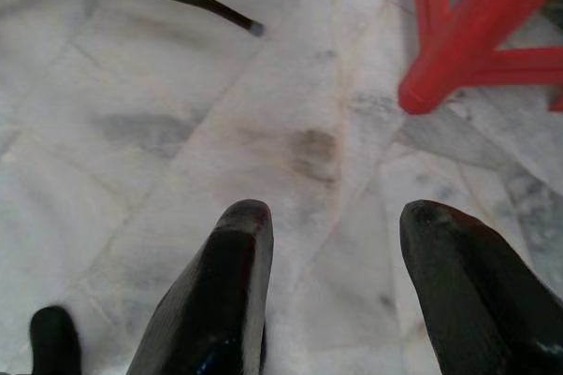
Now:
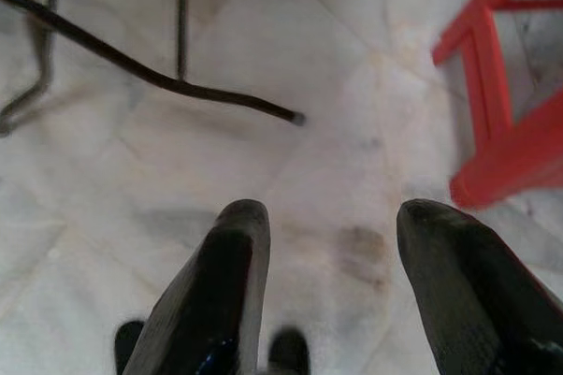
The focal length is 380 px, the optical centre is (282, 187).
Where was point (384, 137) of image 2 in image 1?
[338, 49]
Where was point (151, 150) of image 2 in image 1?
[109, 58]
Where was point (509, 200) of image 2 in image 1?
[450, 107]
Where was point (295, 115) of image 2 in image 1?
[253, 24]
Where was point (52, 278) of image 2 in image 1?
[8, 180]
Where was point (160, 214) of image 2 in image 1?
[118, 119]
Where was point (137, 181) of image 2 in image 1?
[94, 88]
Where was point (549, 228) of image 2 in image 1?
[485, 133]
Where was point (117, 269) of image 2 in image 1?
[75, 171]
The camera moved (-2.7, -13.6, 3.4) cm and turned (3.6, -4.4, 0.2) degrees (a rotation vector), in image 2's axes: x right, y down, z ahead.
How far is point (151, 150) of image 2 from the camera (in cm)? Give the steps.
In image 1: (109, 58)
Lens distortion: small
Without the rotation = (109, 58) rotated by (-3.6, 4.4, -0.2) degrees = (146, 88)
Disparity in y = 88 - 150 = -62 px
Pixels from centre = 88 - 187 = -99 px
Depth = (focal length * move down - pixels from centre * move ahead) / disparity = (380 * (-13.6) - (-99) * 3.4) / (-62) = (-5168 - (-336.6)) / (-62) = -4831.4 / (-62) = 77.9 cm
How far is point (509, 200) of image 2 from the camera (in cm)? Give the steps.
In image 1: (450, 107)
Lens distortion: small
Without the rotation = (450, 107) rotated by (-3.6, 4.4, -0.2) degrees = (484, 128)
Disparity in y = 128 - 200 = -72 px
Pixels from centre = 128 - 187 = -59 px
Depth = (focal length * move down - pixels from centre * move ahead) / disparity = (380 * (-13.6) - (-59) * 3.4) / (-72) = (-5168 - (-200.6)) / (-72) = -4967.4 / (-72) = 69.0 cm
